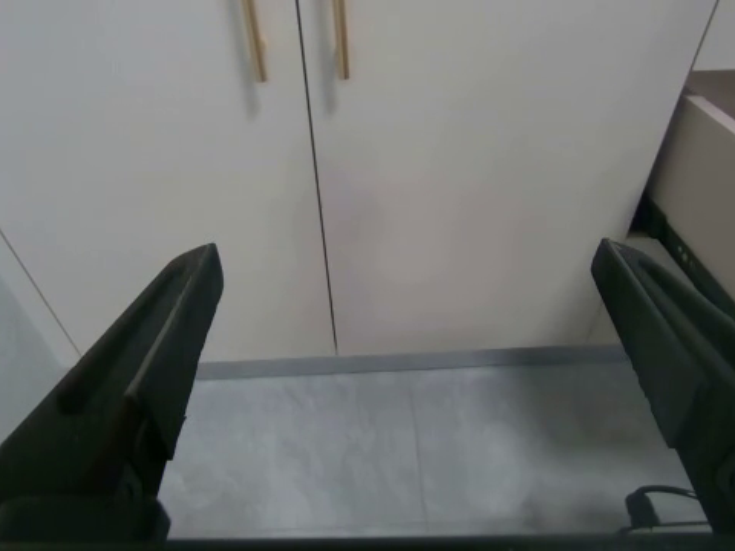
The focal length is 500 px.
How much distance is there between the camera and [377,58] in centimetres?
49.8

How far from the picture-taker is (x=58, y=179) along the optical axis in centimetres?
56.1

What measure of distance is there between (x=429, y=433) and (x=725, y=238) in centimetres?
50.6

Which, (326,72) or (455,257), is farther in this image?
(455,257)

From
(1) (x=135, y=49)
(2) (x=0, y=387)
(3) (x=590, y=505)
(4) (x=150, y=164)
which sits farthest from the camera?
(3) (x=590, y=505)

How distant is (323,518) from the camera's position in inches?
28.61

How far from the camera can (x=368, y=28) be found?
47.9 cm

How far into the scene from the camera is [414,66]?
1.657ft

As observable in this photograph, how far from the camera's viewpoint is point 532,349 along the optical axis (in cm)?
88.5

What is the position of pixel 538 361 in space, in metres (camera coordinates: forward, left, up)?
(0.903, -0.309, -0.157)

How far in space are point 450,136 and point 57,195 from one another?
450 millimetres

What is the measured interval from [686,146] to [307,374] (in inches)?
26.10

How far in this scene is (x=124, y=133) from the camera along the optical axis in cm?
53.1

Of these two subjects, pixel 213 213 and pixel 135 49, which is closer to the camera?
pixel 135 49

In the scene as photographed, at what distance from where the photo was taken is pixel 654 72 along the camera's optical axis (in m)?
0.526

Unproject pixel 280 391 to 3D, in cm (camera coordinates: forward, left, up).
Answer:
(88.4, 15.3, -20.3)

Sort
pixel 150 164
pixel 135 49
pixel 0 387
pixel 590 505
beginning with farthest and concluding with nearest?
pixel 590 505
pixel 0 387
pixel 150 164
pixel 135 49

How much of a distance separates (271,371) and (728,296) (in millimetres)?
682

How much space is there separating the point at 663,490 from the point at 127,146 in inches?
33.48

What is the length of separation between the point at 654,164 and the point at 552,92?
0.201 metres

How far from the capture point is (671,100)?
1.799 ft

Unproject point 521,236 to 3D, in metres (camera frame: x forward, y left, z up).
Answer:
(0.659, -0.202, 0.051)
